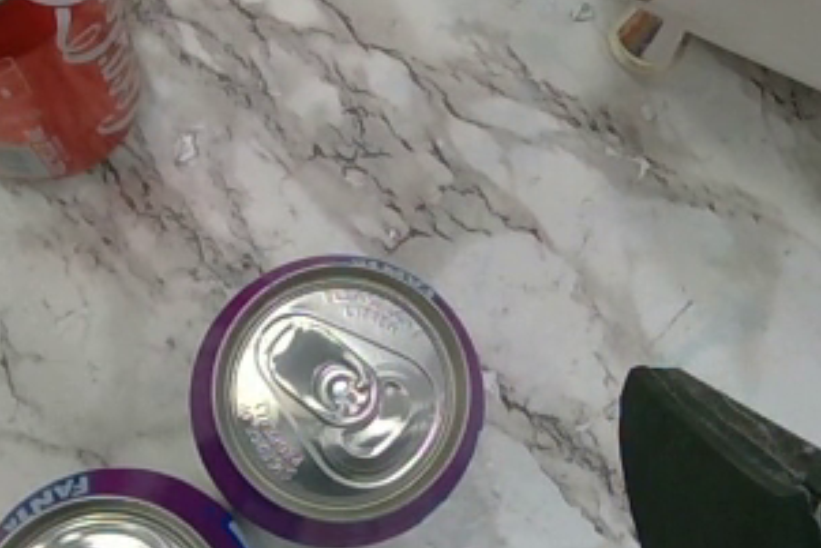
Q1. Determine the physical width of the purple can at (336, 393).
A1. 2.4 inches

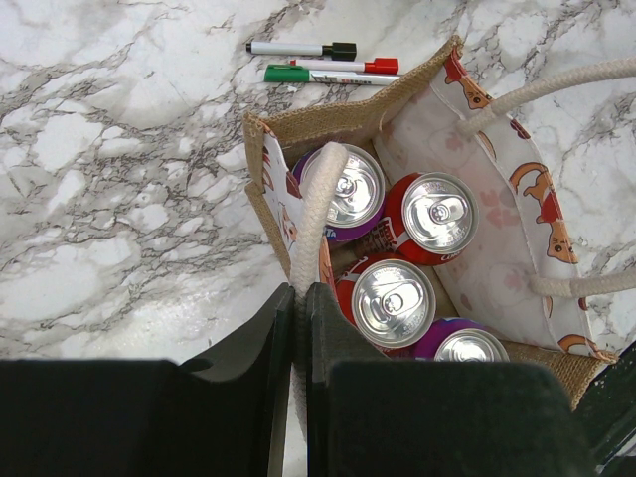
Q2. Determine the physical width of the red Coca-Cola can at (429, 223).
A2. 2.4 inches

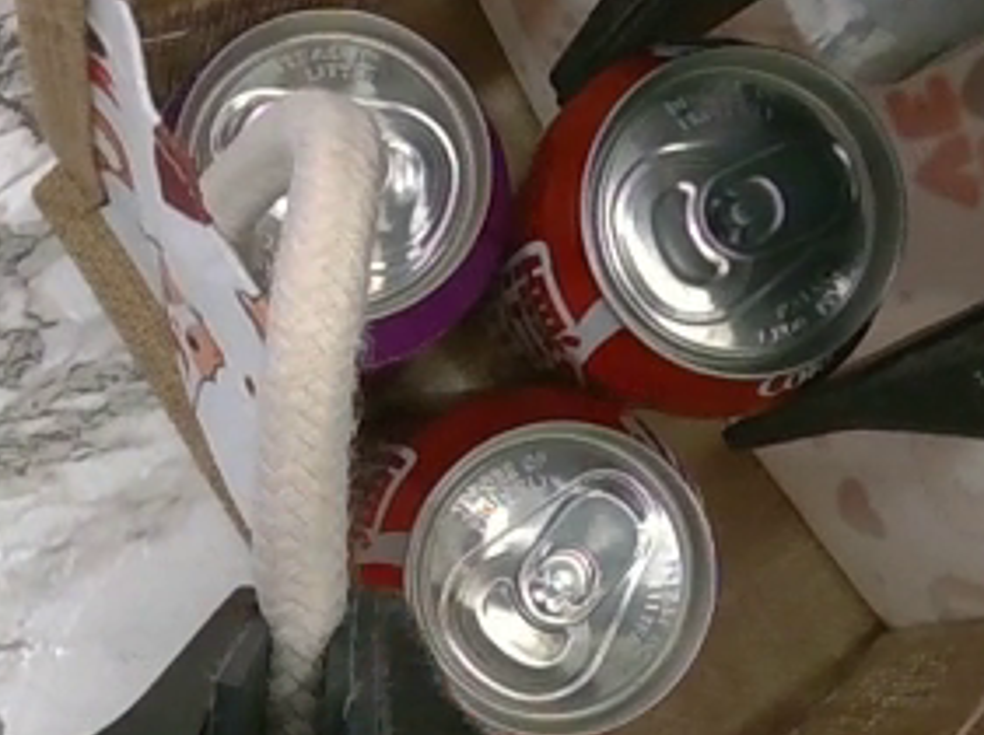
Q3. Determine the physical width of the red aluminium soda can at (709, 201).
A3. 2.6 inches

